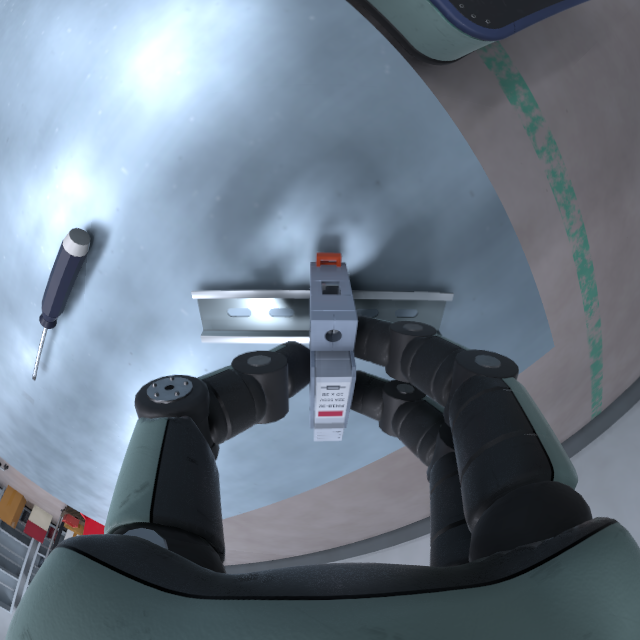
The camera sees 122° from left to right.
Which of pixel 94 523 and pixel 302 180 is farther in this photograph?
pixel 94 523

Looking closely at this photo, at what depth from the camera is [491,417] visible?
61 mm

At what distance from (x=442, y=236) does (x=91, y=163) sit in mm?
203

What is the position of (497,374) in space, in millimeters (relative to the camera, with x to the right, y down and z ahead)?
(54, 17, 80)

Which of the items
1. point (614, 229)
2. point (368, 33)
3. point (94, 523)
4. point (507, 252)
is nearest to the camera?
point (368, 33)

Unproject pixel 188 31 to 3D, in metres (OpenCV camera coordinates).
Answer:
(-0.064, -0.141, 0.088)

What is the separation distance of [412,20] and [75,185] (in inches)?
20.41

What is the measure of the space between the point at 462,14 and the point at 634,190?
36.71 inches

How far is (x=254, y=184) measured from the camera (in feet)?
0.444

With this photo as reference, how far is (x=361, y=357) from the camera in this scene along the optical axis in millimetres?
138

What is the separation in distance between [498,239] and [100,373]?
304 mm

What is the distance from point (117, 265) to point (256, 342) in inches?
3.95

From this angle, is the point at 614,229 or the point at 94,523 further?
the point at 94,523

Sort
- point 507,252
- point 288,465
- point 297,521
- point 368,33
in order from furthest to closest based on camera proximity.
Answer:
1. point 297,521
2. point 288,465
3. point 507,252
4. point 368,33

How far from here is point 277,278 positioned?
0.163 metres

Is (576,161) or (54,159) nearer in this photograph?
(54,159)

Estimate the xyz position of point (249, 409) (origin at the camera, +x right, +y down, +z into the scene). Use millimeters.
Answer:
(-26, 33, 106)

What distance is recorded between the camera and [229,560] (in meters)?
2.224

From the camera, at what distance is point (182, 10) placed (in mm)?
80

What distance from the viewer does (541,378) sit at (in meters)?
0.950

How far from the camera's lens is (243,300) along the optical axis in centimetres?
16.8

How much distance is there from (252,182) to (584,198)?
3.150 ft

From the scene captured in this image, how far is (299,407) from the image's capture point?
0.717ft
